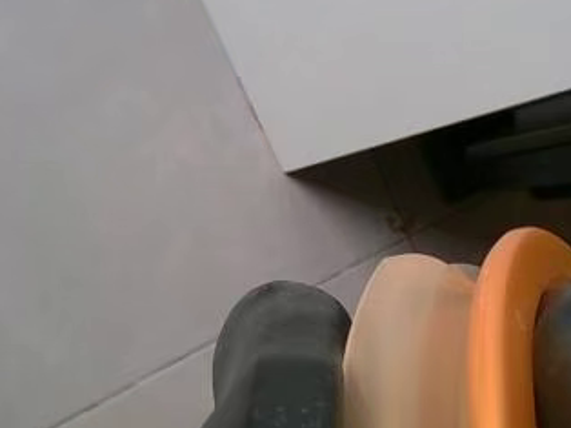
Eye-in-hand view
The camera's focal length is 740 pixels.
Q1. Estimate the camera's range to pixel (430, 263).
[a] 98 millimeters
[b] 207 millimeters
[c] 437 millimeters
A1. [a]

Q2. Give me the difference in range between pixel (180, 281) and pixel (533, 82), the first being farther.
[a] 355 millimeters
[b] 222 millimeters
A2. [a]

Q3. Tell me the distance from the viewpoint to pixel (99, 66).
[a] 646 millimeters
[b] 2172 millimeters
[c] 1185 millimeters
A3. [a]

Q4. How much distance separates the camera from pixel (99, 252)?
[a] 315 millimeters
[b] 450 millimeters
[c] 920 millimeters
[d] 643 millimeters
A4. [d]

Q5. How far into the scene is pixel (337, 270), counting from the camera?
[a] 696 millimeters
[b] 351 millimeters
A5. [a]

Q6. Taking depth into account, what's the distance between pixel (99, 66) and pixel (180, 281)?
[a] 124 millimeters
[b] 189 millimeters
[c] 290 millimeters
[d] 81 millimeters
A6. [b]

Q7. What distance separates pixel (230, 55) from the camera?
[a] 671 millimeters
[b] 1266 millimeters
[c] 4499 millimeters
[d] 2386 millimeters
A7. [a]

